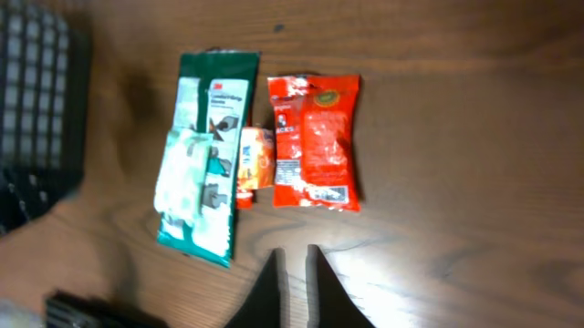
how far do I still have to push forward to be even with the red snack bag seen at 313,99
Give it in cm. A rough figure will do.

27cm.

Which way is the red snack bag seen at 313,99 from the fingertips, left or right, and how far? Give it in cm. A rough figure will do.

3cm right.

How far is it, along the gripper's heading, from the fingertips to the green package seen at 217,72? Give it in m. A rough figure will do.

0.36m.

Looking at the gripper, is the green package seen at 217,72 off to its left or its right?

Left.

